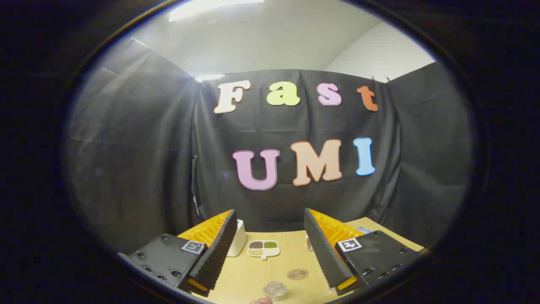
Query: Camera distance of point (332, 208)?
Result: Close to 0.810 metres.
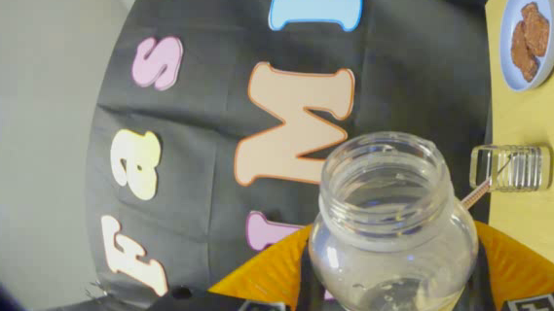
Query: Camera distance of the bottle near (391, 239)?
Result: Close to 0.091 metres.
